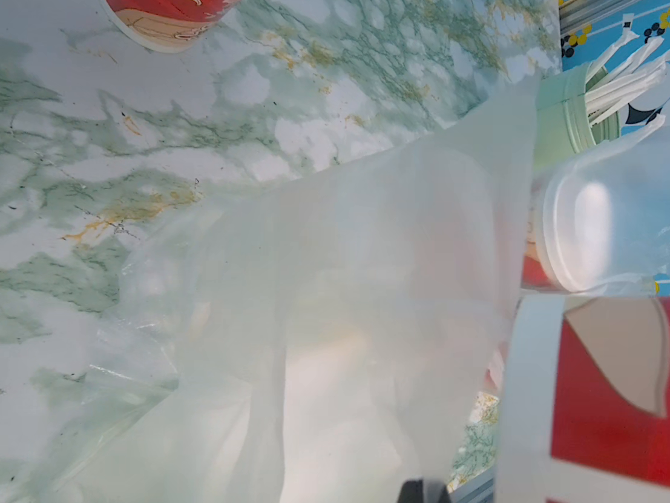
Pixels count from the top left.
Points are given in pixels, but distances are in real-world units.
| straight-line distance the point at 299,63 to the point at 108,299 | 9.0 in |
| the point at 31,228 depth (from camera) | 10.2 in |
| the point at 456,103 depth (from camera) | 19.7 in |
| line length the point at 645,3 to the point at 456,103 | 18.7 in |
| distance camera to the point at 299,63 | 14.6 in |
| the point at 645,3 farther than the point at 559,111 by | 9.7 in |
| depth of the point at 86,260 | 10.7 in |
